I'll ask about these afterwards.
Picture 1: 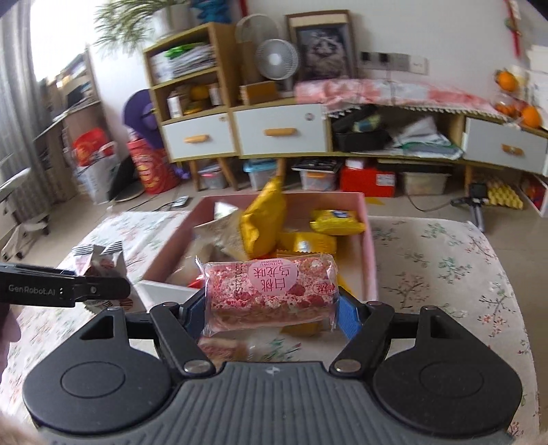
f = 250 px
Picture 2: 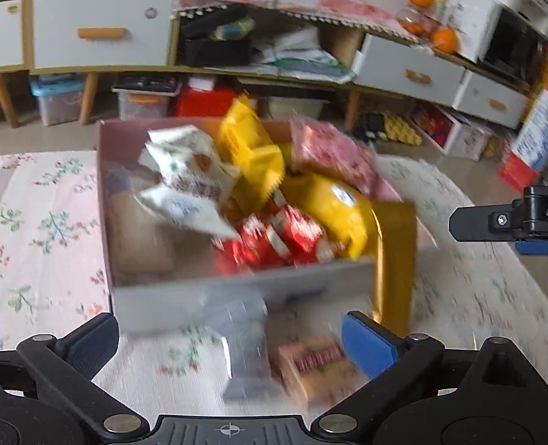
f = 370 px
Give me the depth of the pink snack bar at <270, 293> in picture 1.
4.9 inches
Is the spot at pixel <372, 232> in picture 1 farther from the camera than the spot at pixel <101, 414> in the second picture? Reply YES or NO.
YES
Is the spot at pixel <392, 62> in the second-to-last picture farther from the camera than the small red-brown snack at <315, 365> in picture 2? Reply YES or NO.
YES
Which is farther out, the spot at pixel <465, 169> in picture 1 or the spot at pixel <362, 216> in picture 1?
The spot at pixel <465, 169> in picture 1
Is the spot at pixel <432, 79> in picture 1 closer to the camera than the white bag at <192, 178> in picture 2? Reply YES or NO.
NO
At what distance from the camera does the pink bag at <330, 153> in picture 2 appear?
12.1 inches
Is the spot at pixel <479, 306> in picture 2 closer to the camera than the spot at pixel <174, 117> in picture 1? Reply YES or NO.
YES
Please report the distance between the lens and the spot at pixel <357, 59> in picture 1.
34.8 inches
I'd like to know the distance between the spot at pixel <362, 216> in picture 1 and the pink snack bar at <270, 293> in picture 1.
9.2 inches
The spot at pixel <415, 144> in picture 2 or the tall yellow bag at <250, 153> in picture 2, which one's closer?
The tall yellow bag at <250, 153> in picture 2
